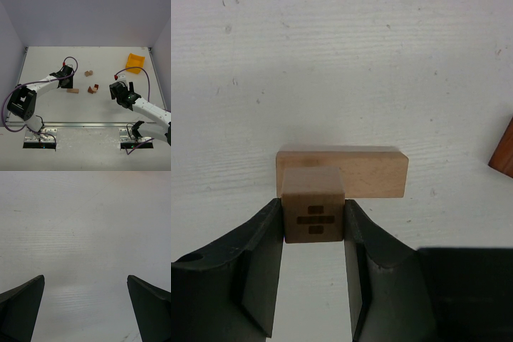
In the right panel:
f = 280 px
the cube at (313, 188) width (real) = 3 cm
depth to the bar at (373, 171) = 19 cm
